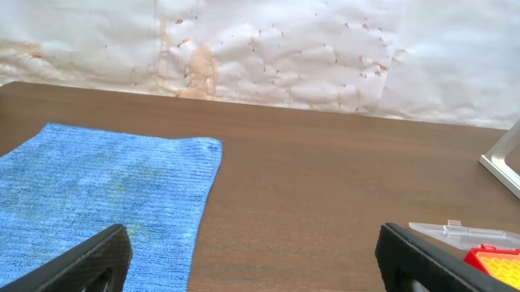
Question: Gripper needs to go left or right to reach the blue cloth seen at (85,179)? Answer in JSON.
Answer: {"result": "left"}

Question: How much farther forward along the gripper's axis is the blue cloth seen at (85,179) than the fingertips (mm)? Roughly is fine. Answer in JSON.
Answer: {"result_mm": 213}

